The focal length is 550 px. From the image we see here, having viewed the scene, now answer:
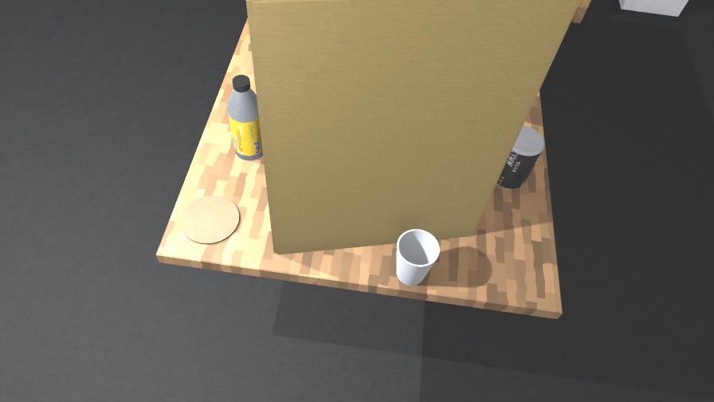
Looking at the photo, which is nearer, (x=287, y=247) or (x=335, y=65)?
(x=335, y=65)

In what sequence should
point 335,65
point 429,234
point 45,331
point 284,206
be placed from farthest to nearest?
point 45,331
point 429,234
point 284,206
point 335,65

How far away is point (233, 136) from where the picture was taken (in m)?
1.03

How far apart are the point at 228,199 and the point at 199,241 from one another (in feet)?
0.32

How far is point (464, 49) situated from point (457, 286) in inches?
17.68

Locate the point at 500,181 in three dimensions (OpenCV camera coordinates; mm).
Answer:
(278, -38, 1063)

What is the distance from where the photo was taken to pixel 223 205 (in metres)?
1.00

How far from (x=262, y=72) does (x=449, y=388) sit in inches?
45.30

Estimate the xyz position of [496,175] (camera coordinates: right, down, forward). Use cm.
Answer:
(21.8, -4.0, 85.3)

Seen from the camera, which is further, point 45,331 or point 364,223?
point 45,331

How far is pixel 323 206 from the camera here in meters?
0.85

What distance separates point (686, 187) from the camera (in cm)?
196.4

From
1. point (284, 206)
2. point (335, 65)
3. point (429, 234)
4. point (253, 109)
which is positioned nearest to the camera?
point (335, 65)

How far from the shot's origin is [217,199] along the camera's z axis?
1.01 metres

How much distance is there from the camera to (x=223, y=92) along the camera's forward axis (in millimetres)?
1172

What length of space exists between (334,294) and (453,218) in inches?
30.12

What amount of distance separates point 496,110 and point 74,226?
4.776ft

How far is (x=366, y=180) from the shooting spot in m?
0.81

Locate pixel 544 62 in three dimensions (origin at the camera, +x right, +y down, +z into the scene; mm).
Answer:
(230, -169, 670)

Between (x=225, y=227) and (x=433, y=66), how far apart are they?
1.655ft

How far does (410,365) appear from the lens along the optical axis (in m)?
1.52

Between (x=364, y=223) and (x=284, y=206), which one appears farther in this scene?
(x=364, y=223)

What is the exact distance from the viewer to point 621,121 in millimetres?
2136
